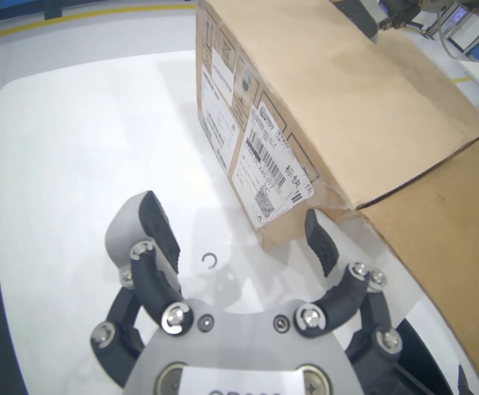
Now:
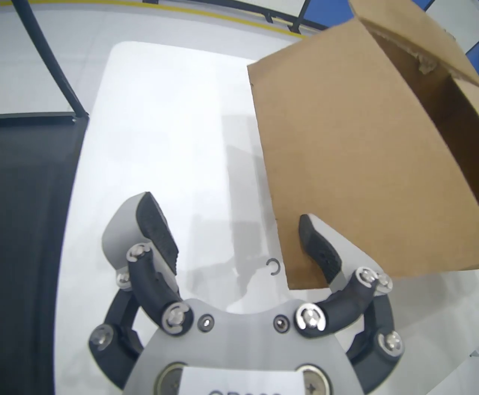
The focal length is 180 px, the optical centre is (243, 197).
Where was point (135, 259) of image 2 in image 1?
on the gripper
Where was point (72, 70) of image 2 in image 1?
out of view
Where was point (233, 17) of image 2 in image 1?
[146, 6]
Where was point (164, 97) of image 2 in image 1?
[58, 129]
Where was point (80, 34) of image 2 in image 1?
out of view
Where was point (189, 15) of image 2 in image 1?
[98, 18]
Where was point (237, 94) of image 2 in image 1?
[137, 99]
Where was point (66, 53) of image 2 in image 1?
out of view
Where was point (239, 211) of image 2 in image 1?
hidden
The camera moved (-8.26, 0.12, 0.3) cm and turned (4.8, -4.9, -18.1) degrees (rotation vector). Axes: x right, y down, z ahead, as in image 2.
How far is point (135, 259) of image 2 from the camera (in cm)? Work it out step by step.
Same point in image 1: it moves with the camera, so can't triangulate
Estimated depth ≈ 7.4 cm
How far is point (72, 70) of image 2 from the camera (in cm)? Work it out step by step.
Same point in image 1: out of view, so can't triangulate
Estimated depth ≈ 99.2 cm
